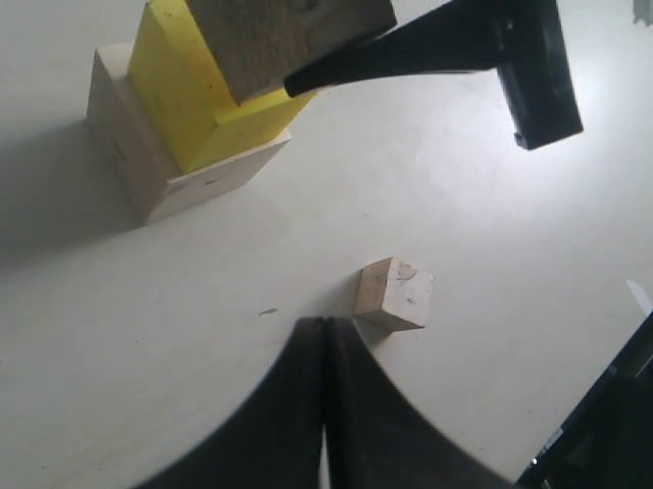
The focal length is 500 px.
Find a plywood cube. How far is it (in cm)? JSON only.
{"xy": [259, 40], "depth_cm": 17.6}
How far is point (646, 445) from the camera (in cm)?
48.0
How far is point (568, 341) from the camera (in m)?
0.47
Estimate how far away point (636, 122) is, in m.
0.64
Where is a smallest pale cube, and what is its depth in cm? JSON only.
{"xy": [393, 300], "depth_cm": 34.9}
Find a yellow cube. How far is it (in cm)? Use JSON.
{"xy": [205, 127], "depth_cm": 22.0}
